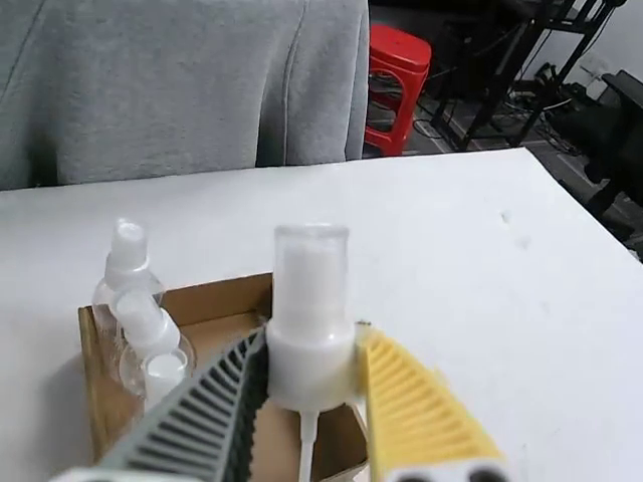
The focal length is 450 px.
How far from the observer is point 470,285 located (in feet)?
1.540

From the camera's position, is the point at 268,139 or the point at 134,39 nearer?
the point at 134,39

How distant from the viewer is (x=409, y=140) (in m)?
1.730

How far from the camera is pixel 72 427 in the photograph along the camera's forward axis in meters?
0.295

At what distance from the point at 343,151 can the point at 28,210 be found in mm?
325

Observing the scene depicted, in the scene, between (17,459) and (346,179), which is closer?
(17,459)

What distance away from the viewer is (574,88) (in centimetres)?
199.4

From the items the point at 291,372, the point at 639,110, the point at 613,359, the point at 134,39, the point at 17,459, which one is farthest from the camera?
the point at 639,110

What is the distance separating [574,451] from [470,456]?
37.4 centimetres

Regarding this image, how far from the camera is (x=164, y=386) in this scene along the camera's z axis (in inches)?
7.48

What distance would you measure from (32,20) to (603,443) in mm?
551

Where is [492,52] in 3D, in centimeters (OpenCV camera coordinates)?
(64.5, -71.9, 172.5)

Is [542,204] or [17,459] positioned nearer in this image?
[17,459]

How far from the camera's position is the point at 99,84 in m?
0.360

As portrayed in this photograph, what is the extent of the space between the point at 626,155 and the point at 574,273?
0.970 metres

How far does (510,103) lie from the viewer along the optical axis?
210.3 centimetres

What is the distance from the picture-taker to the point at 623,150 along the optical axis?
126.9 cm

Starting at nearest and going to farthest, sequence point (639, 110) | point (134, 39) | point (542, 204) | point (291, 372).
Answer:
point (291, 372) → point (134, 39) → point (542, 204) → point (639, 110)

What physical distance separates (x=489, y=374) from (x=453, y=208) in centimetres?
21.4

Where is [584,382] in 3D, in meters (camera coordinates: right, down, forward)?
(0.244, 0.130, 0.424)

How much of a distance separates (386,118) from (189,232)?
4.676 feet

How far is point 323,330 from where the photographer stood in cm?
10.7

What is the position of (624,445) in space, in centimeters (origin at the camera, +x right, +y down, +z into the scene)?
(26.1, 17.6, 39.0)
